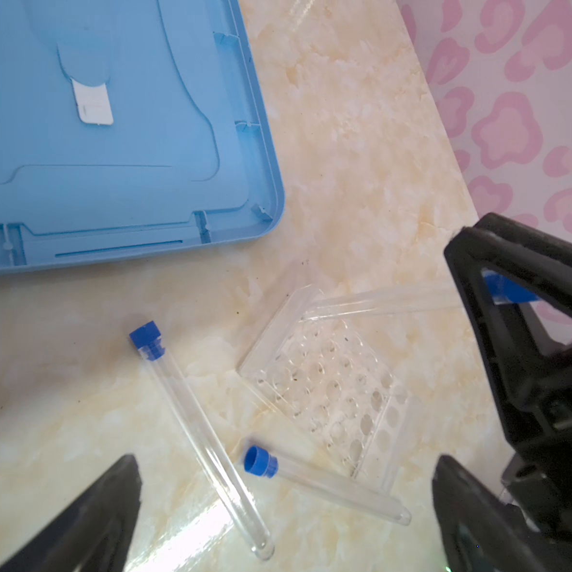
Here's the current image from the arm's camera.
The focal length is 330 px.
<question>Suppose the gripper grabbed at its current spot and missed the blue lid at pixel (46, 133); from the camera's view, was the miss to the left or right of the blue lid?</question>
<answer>Right</answer>
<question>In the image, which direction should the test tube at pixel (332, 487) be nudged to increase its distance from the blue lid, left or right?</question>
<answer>Right</answer>
